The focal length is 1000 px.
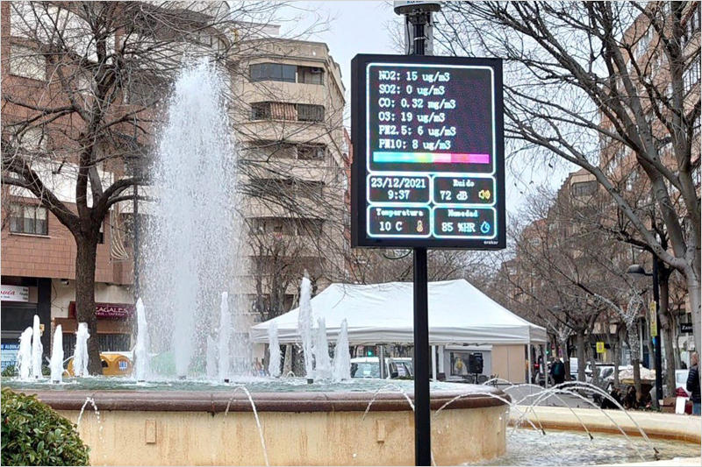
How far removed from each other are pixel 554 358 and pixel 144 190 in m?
56.3

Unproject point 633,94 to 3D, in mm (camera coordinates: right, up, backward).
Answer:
(4696, 2323, -16609)

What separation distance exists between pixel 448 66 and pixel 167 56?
10.9m

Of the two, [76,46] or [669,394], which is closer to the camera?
[76,46]

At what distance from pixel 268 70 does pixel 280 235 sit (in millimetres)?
8399

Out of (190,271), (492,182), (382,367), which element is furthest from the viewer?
(382,367)

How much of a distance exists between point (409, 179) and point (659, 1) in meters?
10.0

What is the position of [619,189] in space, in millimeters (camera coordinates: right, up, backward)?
(6204, 1012, -23016)

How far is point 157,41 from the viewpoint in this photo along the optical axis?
55.6ft

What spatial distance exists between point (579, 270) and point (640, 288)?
8.49 ft

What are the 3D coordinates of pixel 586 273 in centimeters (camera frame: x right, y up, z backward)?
(978, -168, -4144)

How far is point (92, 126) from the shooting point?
16.2 metres

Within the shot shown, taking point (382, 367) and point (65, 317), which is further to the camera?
point (65, 317)

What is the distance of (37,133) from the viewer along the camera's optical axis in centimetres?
1847

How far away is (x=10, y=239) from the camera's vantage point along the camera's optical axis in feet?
119

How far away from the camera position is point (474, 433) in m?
10.6

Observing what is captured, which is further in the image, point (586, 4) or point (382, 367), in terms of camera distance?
point (382, 367)

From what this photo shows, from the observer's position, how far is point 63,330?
40312mm

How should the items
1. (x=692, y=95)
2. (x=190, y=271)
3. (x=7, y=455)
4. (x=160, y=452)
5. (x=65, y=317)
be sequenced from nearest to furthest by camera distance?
(x=7, y=455) → (x=160, y=452) → (x=190, y=271) → (x=692, y=95) → (x=65, y=317)

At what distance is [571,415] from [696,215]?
409 centimetres

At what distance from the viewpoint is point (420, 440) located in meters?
7.18

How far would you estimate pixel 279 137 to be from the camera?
21.7 meters

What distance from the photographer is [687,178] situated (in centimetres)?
1644
